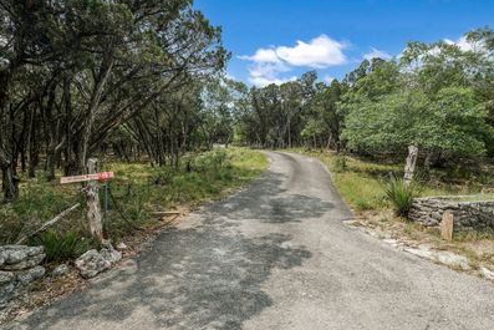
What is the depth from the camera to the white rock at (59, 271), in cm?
490.6
